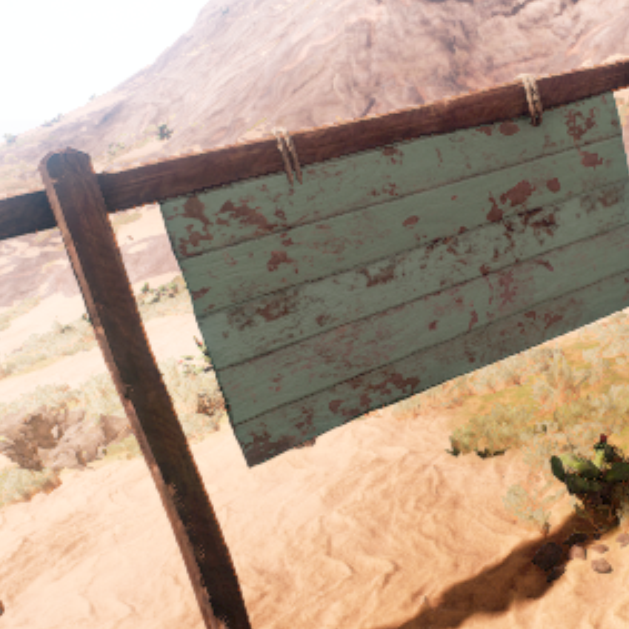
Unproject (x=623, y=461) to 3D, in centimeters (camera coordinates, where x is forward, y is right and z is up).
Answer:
(367, 169, -80)

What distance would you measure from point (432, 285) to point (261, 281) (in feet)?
2.63

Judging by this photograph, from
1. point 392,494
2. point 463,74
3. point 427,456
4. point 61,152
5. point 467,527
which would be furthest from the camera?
point 463,74

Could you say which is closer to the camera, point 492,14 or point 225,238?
point 225,238

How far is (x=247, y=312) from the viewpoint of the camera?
9.87 feet

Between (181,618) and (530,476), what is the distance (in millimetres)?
2008

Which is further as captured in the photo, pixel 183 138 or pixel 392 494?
pixel 183 138

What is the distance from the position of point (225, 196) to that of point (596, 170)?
1.92m

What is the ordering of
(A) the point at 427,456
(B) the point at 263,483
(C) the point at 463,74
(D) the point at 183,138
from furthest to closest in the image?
(D) the point at 183,138, (C) the point at 463,74, (B) the point at 263,483, (A) the point at 427,456

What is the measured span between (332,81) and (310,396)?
78.7 feet

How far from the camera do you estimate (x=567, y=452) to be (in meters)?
4.06

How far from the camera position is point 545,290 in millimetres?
3466

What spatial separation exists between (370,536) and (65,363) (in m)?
9.95

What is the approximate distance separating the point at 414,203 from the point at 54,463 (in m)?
4.50

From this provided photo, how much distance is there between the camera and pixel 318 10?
1184 inches

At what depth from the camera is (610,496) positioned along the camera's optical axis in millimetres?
3536

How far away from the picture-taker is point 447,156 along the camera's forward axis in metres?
3.23

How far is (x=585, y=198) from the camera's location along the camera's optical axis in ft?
11.5

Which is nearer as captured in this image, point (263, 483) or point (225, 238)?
point (225, 238)

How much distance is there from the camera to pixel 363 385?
321 cm

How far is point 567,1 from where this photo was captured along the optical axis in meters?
23.7

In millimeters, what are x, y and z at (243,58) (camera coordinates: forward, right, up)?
(34398, -3129, 12152)

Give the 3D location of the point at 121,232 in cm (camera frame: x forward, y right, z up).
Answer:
(2391, -590, 265)
